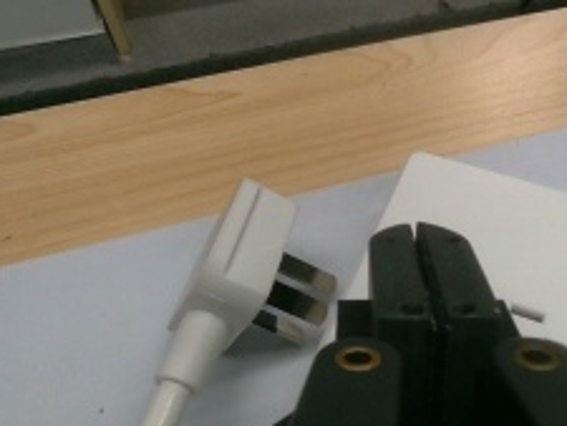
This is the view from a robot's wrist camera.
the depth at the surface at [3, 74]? The surface at [3, 74] sits about 128.5 cm away.
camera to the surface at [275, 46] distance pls 130.3 cm.
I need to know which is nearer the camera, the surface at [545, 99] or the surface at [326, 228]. That would be the surface at [326, 228].
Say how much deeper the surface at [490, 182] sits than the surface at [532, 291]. 2.3 cm farther.
